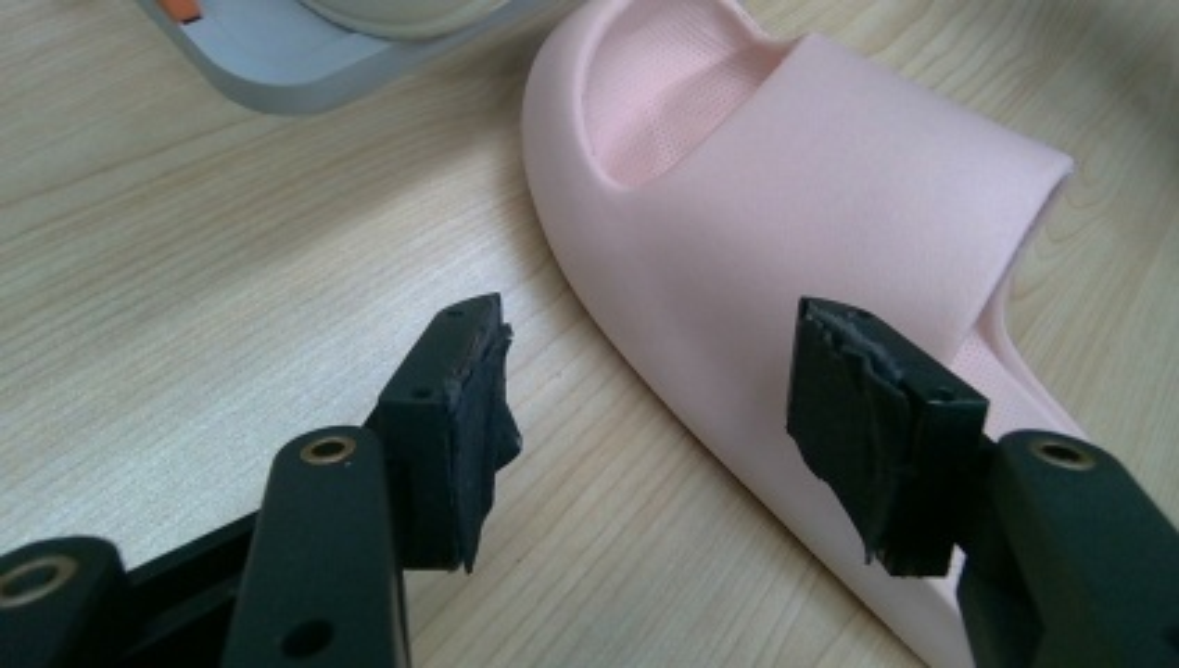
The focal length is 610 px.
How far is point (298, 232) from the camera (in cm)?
16.1
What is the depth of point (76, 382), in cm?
13.4
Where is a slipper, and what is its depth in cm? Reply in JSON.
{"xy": [754, 176], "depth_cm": 14.5}
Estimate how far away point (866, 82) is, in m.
0.152
